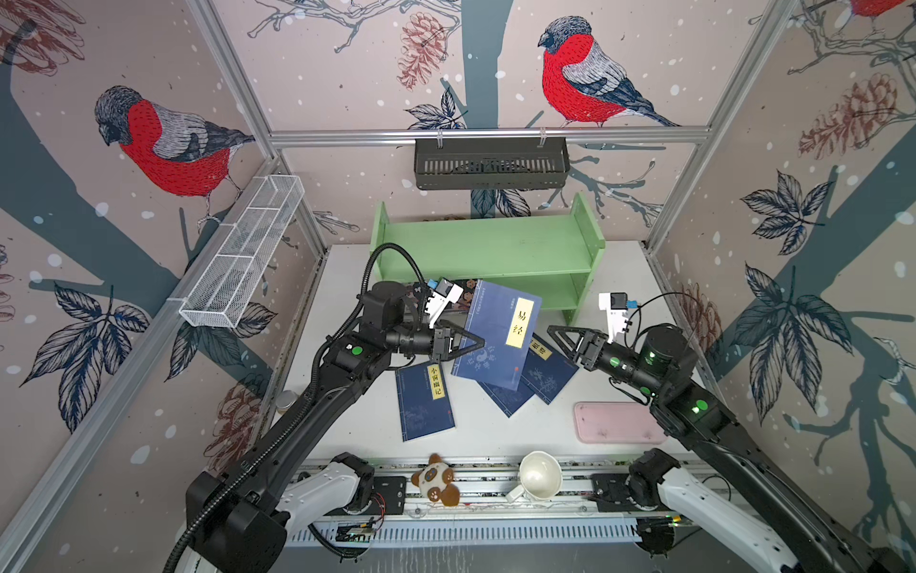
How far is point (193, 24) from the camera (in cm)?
71.3
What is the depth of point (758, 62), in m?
0.79
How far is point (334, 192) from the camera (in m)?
1.11
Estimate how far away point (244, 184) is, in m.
0.88
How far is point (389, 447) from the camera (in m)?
0.82
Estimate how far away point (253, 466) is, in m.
0.41
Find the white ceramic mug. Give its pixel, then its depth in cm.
(541, 473), 75.8 cm
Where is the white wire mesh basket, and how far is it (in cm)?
(225, 287), 72.5 cm
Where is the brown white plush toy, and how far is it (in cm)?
(435, 481), 73.4 cm
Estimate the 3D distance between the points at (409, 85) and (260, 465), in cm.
84.9
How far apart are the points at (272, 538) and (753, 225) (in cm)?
105.7
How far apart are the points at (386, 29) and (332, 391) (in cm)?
77.9
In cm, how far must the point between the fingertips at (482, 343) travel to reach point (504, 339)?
4.2
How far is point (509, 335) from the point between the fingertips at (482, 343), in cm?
5.3
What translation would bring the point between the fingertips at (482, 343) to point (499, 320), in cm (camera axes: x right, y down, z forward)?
3.1, -4.4, -1.2
